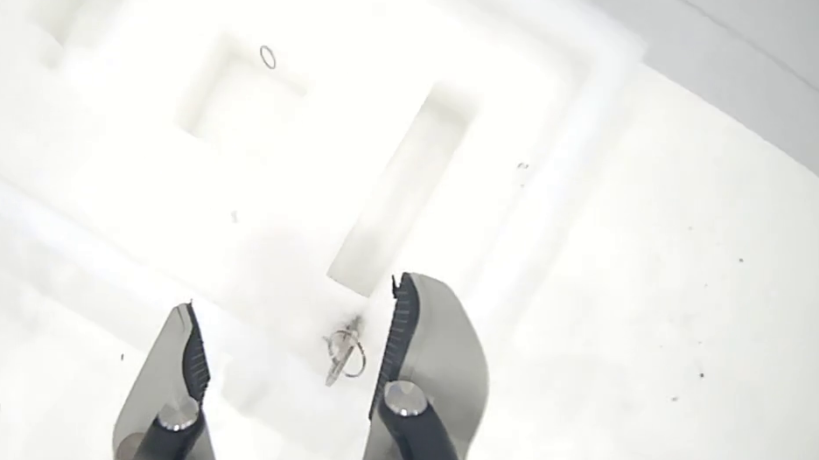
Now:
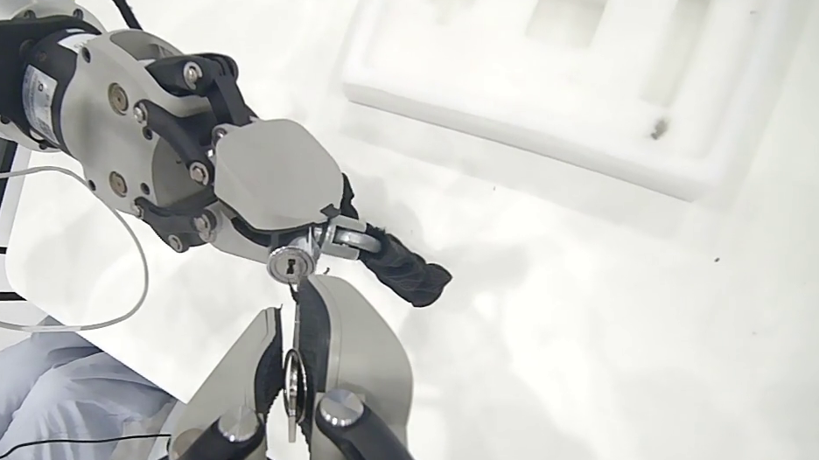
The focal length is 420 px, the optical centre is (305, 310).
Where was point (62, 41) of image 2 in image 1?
out of view
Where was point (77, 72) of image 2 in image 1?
out of view
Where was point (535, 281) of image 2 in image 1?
out of view
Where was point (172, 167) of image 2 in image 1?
out of view
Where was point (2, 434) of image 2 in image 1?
out of view
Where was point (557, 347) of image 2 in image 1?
out of view
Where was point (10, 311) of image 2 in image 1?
out of view
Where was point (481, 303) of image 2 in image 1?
out of view
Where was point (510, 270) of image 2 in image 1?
out of view
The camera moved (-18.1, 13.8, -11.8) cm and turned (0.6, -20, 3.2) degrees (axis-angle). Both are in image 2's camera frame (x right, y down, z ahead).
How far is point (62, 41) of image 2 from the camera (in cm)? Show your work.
In image 1: out of view, so can't triangulate
Depth by eye ≈ 17.7 cm
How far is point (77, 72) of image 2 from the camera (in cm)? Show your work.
In image 1: out of view, so can't triangulate
Depth by eye ≈ 16.9 cm
